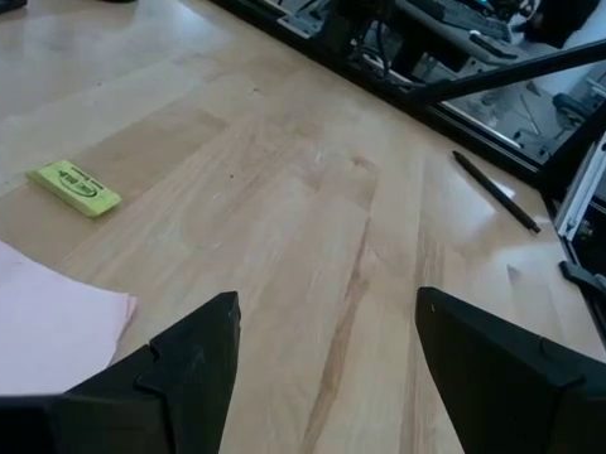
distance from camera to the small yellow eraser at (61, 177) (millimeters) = 222
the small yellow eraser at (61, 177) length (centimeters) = 4.3
